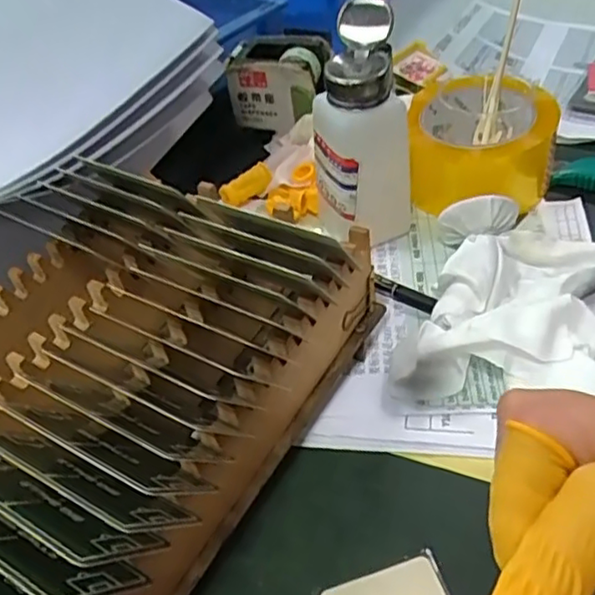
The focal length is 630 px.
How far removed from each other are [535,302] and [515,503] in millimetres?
236

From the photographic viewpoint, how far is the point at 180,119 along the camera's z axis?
495mm

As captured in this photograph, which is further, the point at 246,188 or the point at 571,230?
the point at 246,188

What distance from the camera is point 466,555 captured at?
0.293 meters

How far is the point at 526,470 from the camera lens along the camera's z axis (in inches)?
6.14

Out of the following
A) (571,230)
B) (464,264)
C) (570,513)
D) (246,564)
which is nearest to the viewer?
(570,513)

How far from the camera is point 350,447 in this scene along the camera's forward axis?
33.8cm

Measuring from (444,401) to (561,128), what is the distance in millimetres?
283

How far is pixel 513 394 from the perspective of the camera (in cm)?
18.1

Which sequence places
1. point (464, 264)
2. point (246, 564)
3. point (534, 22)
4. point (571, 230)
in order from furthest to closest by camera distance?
1. point (534, 22)
2. point (571, 230)
3. point (464, 264)
4. point (246, 564)

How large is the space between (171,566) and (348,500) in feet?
0.300

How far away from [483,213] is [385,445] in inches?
6.45

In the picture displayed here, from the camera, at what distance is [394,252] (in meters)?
0.438

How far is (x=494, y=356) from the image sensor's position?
1.120ft

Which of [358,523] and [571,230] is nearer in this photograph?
[358,523]

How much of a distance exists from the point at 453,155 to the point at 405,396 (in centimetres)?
17.6

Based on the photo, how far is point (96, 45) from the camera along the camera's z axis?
47.8cm

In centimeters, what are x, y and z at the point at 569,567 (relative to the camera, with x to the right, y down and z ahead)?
(6.0, 5.9, 13.8)

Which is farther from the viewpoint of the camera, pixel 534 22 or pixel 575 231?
pixel 534 22

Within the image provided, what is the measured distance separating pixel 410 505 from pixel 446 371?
0.081 meters

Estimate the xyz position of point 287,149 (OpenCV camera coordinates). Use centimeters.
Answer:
(-0.9, -12.5, 53.0)

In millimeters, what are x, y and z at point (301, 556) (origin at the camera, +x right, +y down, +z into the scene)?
(2, 124, 301)

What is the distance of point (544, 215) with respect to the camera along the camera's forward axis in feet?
1.471
